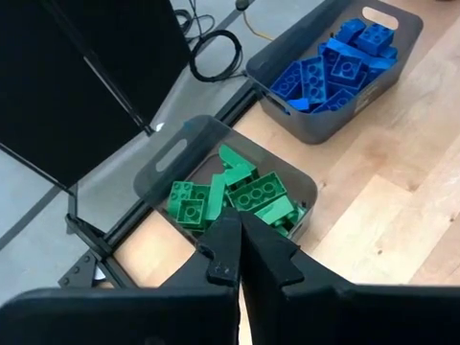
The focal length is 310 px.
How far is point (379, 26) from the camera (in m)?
0.421
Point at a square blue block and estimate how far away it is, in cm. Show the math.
Pixel: (375, 39)
Endpoints: (366, 29), (383, 48)
Apparent span = sqrt((383 - 366)^2 + (48 - 29)^2) = 25 px
Real span: about 3.6 cm
Distance = focal length * real span / apparent span = 310 * 3.6 / 25 = 44.6 cm
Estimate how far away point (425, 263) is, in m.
0.330
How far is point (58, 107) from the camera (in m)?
1.336
